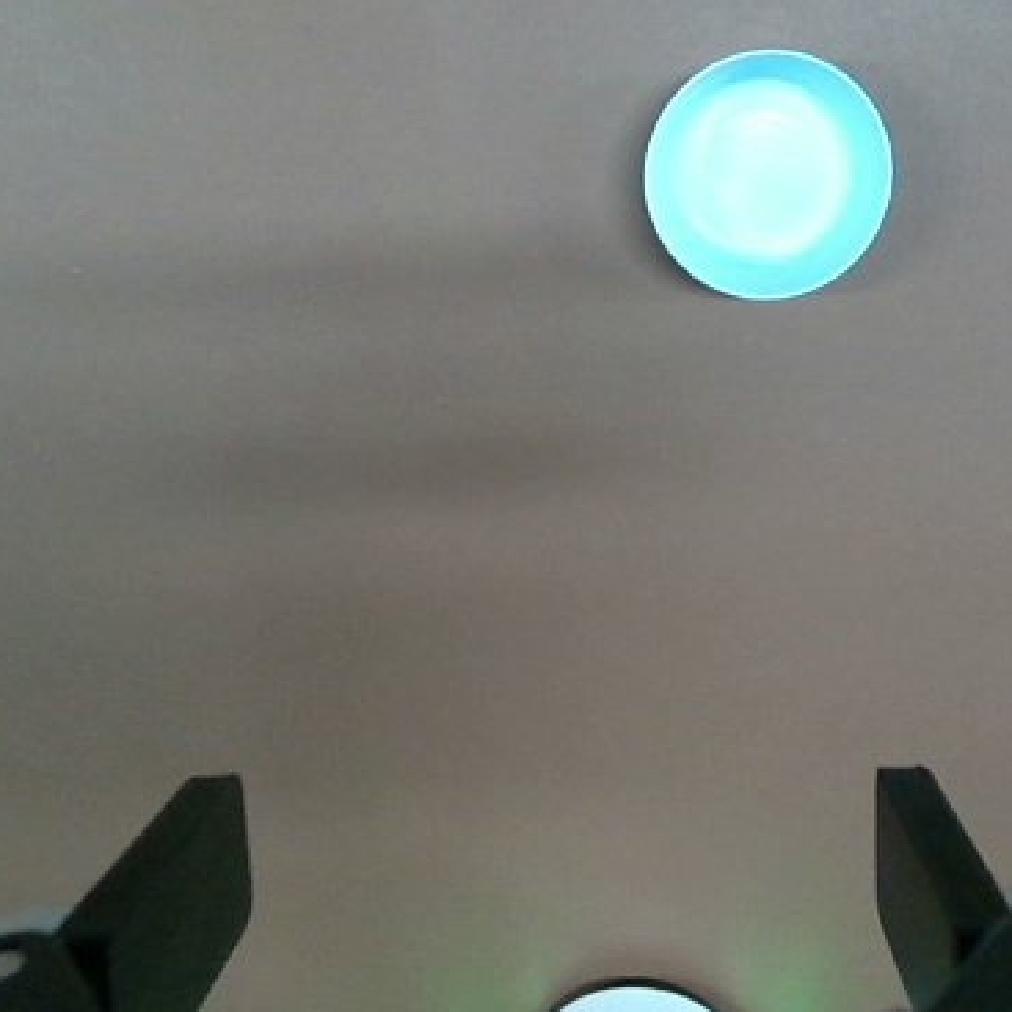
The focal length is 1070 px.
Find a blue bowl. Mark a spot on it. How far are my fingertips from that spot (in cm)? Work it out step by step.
Where the fingertips would meet: pixel (562, 787), depth: about 16.4 cm
Blue bowl: pixel (767, 175), depth: about 55.3 cm
Ahead = object depth - fingertip depth = 55.3 - 16.4 = 38.9 cm
Right of the fingertips: about 8.1 cm
Down from the fingertips: about -17.6 cm
Distance = sqrt(ahead^2 + right^2 + down^2) = sqrt(38.9^2 + 8.1^2 + (-17.6)^2) = 43.5 cm
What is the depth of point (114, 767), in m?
0.678
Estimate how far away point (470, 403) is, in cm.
59.8
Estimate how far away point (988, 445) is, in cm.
58.9
